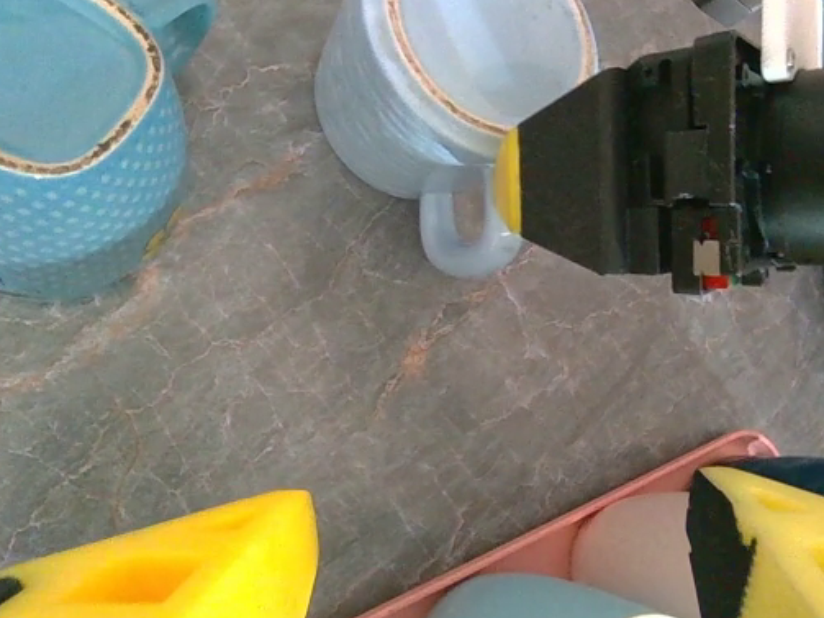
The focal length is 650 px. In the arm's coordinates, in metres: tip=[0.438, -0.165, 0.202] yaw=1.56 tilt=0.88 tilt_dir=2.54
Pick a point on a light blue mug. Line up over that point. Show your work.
Light blue mug: pixel (79, 110)
Spot straight below the gripper: (238, 455)
Offset right in the picture: about -0.062 m
Offset up in the picture: about 0.082 m
Picture right, in the arm's axes = (cos(yaw), sin(yaw)) = (cos(1.56), sin(1.56)) = (0.011, 1.000)
Picture up, in the arm's axes = (-sin(yaw), cos(yaw)) = (-1.000, 0.011)
Move = offset right * picture right + offset up * picture up = -0.062 * (0.011, 1.000) + 0.082 * (-1.000, 0.011) = (-0.083, -0.061) m
Goal = tip + move = (0.438, -0.165) + (-0.083, -0.061) = (0.355, -0.226) m
Distance to move = sqrt((-0.083)^2 + (-0.061)^2) = 0.103 m
Lined up to begin with (within 0.02 m)? 0.103 >= 0.02, so no
